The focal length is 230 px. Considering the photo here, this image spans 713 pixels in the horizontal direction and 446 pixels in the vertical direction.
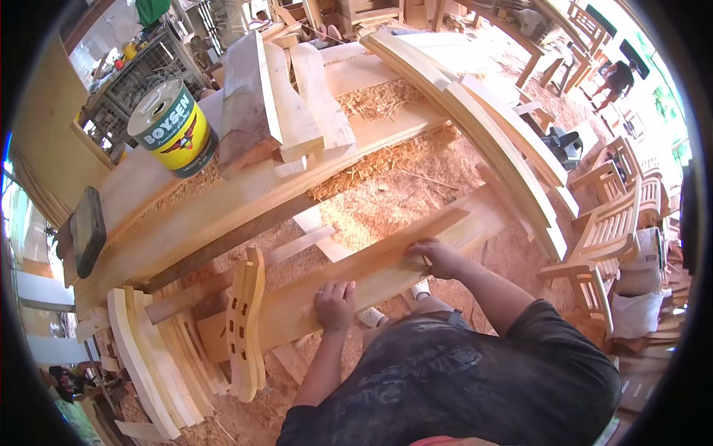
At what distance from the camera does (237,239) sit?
0.544m

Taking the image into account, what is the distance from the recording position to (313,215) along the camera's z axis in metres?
1.221

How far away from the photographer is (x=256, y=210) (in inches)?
20.68

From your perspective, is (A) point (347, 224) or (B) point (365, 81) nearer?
(B) point (365, 81)

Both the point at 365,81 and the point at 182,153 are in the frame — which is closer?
the point at 182,153

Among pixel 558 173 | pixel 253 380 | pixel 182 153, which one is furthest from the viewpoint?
pixel 558 173

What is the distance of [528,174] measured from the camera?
0.530m

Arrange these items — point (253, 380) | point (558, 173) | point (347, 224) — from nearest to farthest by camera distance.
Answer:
point (253, 380)
point (558, 173)
point (347, 224)

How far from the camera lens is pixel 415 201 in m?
1.423

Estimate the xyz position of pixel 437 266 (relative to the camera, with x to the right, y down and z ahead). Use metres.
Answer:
(0.196, 0.118, 0.504)

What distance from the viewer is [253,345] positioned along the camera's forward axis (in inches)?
19.48

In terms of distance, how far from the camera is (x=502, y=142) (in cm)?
52.0

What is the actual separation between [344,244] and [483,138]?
34.04 inches

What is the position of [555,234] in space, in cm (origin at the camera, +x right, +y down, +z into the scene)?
(68.5, 6.2, 54.5)

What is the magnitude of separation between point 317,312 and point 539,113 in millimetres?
2111

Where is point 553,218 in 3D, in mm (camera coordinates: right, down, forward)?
(663, 7, 543)

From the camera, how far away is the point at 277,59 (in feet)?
1.557

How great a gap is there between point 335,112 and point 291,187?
0.200 m

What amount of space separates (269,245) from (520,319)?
139.6 cm

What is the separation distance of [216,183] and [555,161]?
109.2cm

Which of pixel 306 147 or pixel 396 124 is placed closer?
pixel 306 147

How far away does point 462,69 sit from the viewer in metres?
0.664

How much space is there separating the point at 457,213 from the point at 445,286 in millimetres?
958
